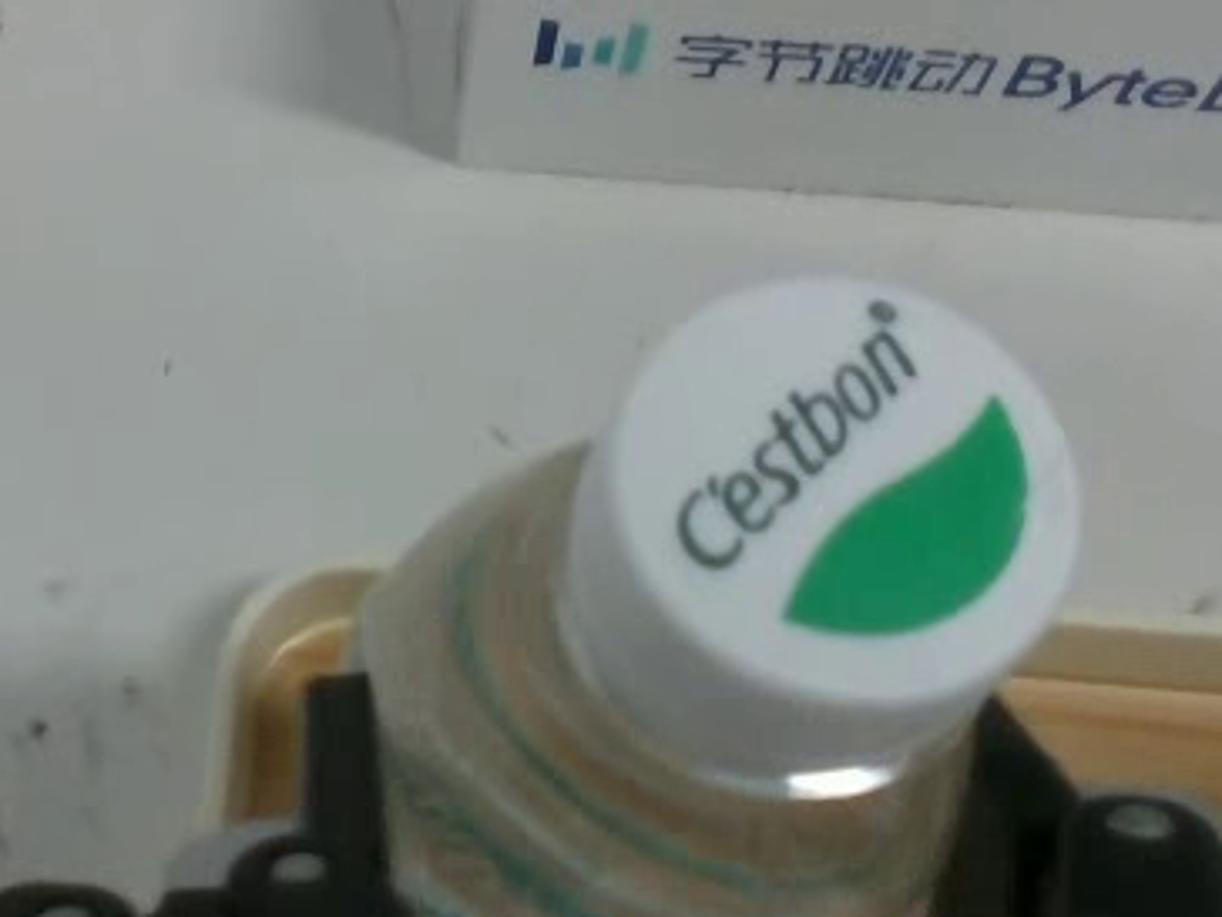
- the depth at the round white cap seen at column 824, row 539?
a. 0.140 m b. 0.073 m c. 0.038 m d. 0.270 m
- a
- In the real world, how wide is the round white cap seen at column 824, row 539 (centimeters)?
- 3.2 cm.
